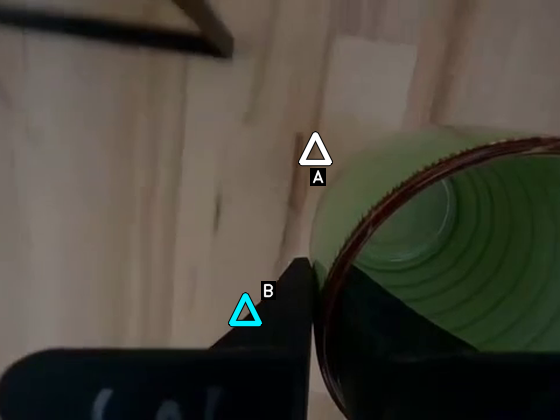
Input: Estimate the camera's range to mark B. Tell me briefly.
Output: Its depth is about 0.223 metres.
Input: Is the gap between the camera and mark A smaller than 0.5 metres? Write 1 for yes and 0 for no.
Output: 1
